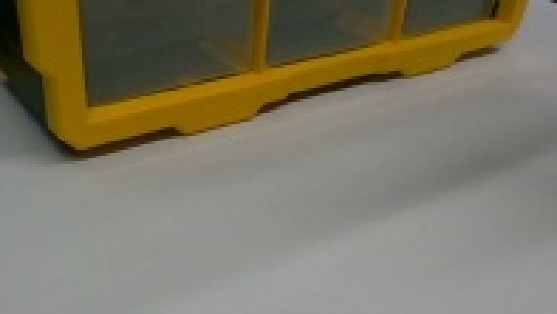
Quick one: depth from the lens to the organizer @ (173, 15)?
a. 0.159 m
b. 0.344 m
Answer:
b
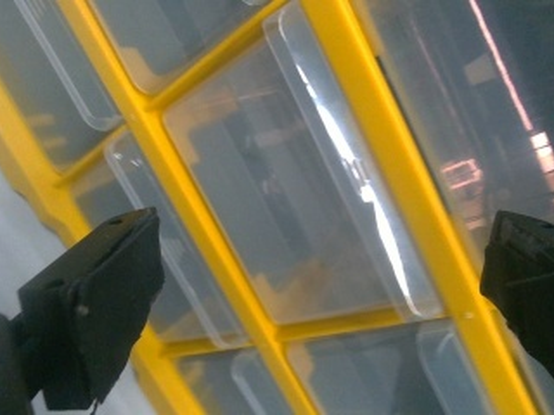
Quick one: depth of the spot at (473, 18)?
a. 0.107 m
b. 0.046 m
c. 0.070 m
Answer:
a
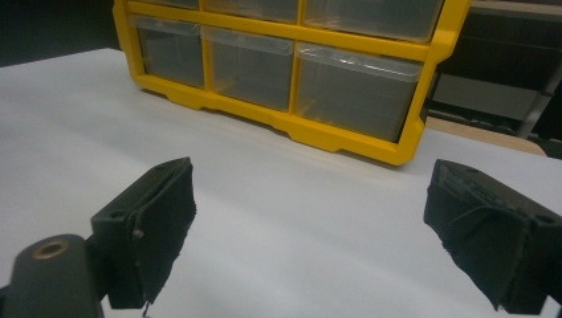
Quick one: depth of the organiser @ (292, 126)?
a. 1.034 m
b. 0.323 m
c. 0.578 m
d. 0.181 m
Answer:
b
